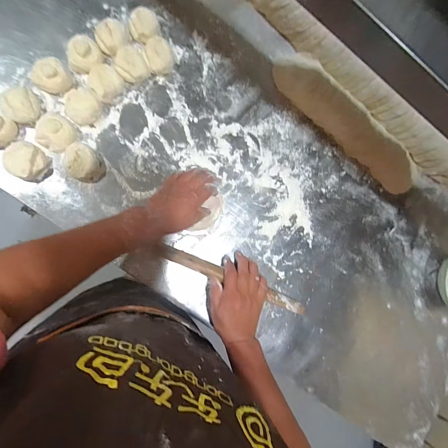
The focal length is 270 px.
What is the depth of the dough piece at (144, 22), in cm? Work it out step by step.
Edges: (143, 6), (143, 43)
Real size: about 6.6 cm
Size in the image = 43 - 6 = 37 px
Distance from the camera = focal length * real size / size in the image = 270 * 6.6 / 37 = 48.2 cm
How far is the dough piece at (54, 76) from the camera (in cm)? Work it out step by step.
Edges: (37, 60), (63, 94)
Real size: about 7.0 cm
Size in the image = sqrt((63 - 37)^2 + (94 - 60)^2) = 43 px
Distance from the camera = focal length * real size / size in the image = 270 * 7.0 / 43 = 44.0 cm
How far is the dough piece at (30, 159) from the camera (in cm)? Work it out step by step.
Edges: (2, 161), (51, 161)
Real size: about 8.2 cm
Size in the image = 51 - 2 = 49 px
Distance from the camera = focal length * real size / size in the image = 270 * 8.2 / 49 = 45.2 cm
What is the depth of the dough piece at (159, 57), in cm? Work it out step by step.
Edges: (153, 36), (165, 74)
Real size: about 7.3 cm
Size in the image = sqrt((165 - 153)^2 + (74 - 36)^2) = 40 px
Distance from the camera = focal length * real size / size in the image = 270 * 7.3 / 40 = 49.3 cm
